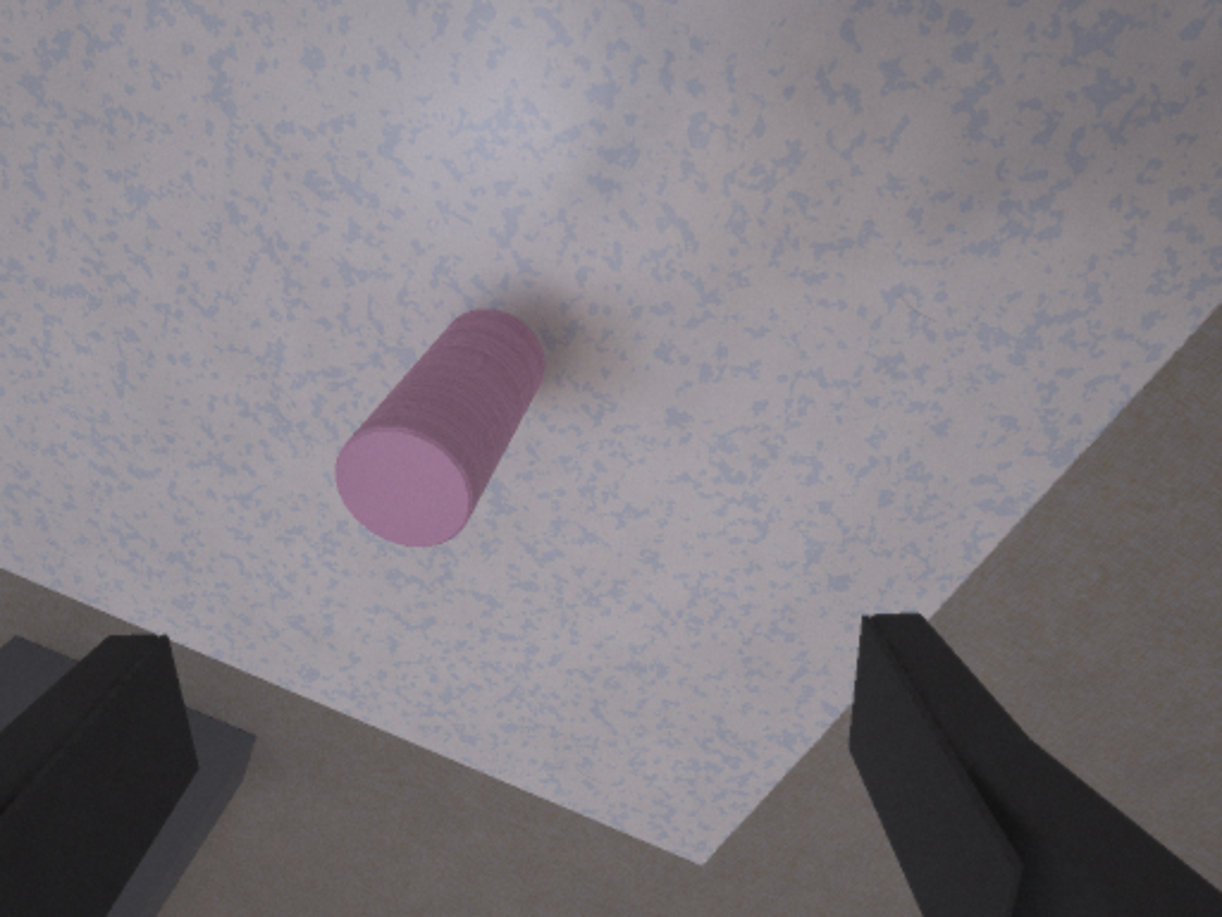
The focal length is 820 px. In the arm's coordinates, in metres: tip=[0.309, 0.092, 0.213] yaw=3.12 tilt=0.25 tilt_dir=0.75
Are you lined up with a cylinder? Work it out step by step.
Cylinder: pixel (442, 431)
Where the gripper would land: (657, 279)
Gap right in the image ≈ -0.045 m
Gap up in the image ≈ -0.015 m
Image right, in the arm's axes = (cos(yaw), sin(yaw)) = (cos(3.12), sin(3.12)) = (-1.000, 0.022)
Image up, in the arm's axes = (-sin(yaw), cos(yaw)) = (-0.022, -1.000)
Move = gap right × image right + gap up × image up = -0.045 × (-1.000, 0.022) + (-0.015) × (-0.022, -1.000) = (0.045, 0.014) m
New position = tip + move = (0.309, 0.092) + (0.045, 0.014) = (0.354, 0.106) m
Distance to move = √(0.045² + 0.014²) = 0.047 m
Lined up (within 0.02 m)? 0.047 ≥ 0.02, so no
